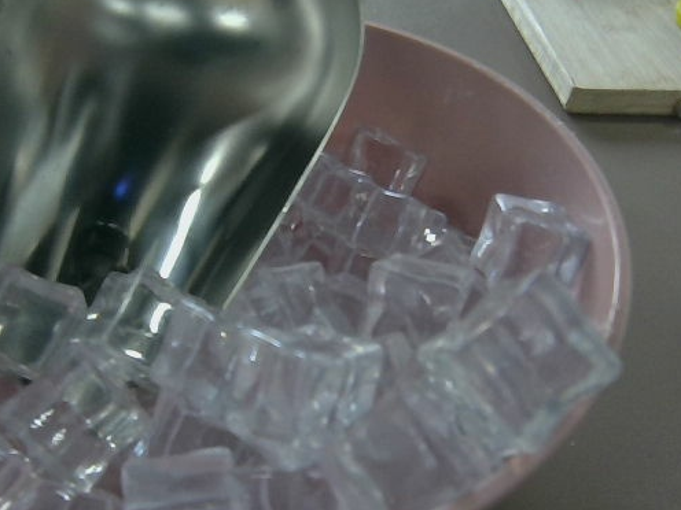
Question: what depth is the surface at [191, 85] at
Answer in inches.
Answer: 6.9 inches.

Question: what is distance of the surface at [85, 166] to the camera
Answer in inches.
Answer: 6.9 inches.

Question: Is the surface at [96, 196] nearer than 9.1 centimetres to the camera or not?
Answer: No.

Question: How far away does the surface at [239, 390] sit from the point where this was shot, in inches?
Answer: 5.8 inches.

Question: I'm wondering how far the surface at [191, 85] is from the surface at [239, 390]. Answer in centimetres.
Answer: 8.5 centimetres.

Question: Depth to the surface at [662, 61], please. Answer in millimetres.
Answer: 381 millimetres.

